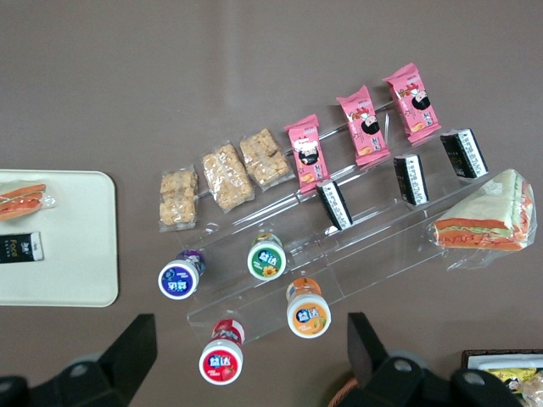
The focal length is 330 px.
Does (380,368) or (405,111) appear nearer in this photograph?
(380,368)

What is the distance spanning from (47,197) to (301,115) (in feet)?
1.663

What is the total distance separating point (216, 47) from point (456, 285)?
2.121 feet

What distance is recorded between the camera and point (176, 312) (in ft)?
2.121

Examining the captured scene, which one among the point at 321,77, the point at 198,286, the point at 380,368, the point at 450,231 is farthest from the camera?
the point at 198,286

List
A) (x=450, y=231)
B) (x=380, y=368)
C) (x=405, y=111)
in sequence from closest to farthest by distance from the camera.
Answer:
(x=380, y=368) < (x=450, y=231) < (x=405, y=111)

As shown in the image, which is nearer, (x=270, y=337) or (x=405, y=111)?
(x=405, y=111)

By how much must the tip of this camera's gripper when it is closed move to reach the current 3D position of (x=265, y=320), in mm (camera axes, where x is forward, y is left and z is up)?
(493, 10, -177)

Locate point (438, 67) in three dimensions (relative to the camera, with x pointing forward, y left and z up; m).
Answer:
(0.598, -0.300, 0.252)

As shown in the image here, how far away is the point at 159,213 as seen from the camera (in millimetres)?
575

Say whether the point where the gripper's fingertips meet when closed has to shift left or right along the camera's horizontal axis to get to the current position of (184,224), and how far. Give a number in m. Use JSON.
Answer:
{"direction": "left", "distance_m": 0.149}

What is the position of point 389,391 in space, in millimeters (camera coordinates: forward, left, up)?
(81, -29, -47)

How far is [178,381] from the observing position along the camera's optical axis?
2.170ft

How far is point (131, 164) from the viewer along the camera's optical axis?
0.615 meters

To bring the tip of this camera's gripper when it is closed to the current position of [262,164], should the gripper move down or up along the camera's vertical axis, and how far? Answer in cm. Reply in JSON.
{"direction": "up", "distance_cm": 12.1}

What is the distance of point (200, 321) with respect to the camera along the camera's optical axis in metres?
0.649

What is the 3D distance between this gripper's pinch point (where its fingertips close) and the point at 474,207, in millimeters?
398

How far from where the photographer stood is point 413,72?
21.23 inches

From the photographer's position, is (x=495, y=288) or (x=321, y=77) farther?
(x=495, y=288)

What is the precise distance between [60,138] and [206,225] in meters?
0.318

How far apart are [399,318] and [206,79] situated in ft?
1.946

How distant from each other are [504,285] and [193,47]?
753mm

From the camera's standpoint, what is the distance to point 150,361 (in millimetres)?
135

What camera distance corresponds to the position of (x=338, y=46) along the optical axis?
59.4 cm

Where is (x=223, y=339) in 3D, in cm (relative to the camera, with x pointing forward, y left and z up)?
(42.9, 6.8, -17.9)

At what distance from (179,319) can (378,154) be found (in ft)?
1.613

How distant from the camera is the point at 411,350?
65.5 centimetres
